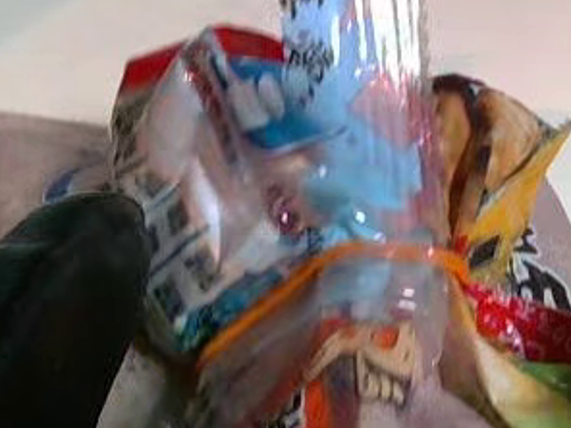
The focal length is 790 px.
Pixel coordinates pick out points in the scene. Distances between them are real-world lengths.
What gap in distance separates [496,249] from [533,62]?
0.17 m

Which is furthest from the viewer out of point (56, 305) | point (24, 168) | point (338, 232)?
point (24, 168)

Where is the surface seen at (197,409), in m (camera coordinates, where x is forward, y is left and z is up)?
(0.104, 0.011, -0.025)

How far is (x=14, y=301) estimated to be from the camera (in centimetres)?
7.3

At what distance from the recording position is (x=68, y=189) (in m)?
0.18

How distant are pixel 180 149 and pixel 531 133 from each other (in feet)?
0.21

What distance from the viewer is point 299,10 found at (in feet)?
0.37

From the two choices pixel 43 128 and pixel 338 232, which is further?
pixel 43 128

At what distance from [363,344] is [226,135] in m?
0.04

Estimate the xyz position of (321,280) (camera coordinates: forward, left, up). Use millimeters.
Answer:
(105, -5, -9)

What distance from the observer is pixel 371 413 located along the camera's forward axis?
0.283 ft

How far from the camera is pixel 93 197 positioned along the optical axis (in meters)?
0.10

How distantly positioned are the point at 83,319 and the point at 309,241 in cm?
3.7

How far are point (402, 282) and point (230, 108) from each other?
1.55 inches

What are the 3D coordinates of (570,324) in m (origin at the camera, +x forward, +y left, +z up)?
(0.121, -0.044, -0.017)

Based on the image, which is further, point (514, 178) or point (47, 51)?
point (47, 51)

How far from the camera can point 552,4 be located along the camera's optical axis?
31.7cm

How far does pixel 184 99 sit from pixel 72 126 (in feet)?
0.28

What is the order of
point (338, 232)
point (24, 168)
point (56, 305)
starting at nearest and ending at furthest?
1. point (56, 305)
2. point (338, 232)
3. point (24, 168)

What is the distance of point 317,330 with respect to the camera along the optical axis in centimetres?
9.8

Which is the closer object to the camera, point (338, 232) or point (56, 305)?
point (56, 305)

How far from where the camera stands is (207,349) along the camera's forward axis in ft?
0.37

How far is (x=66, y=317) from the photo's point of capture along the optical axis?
0.08 metres
